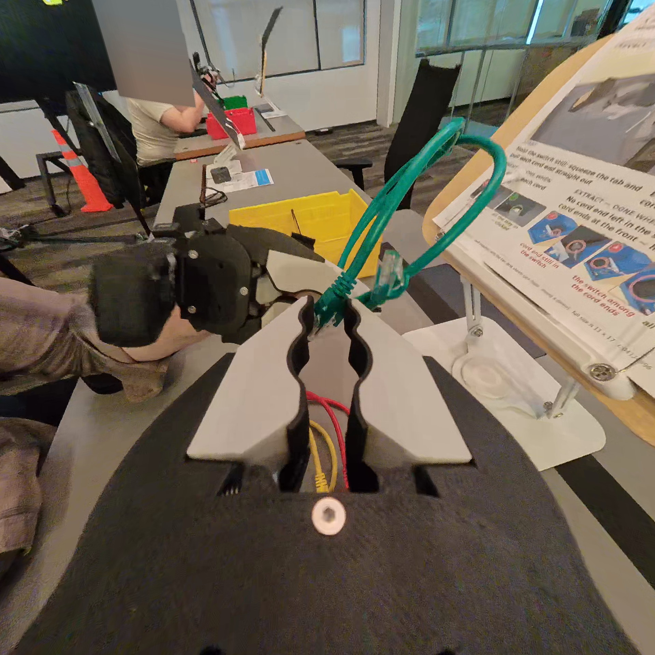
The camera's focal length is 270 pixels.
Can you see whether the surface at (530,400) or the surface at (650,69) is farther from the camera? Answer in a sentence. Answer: It would be the surface at (530,400).
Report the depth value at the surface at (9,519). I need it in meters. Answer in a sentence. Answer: That's 0.263m.
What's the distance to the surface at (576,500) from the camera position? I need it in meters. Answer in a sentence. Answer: It's roughly 0.275m from the lens.
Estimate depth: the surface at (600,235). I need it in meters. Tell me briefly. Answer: 0.212m, roughly.
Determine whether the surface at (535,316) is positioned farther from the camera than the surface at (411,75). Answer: no
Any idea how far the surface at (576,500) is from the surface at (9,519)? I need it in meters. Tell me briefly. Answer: Straight line: 0.554m.
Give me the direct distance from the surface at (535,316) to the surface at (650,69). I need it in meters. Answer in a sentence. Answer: It comes to 0.224m.
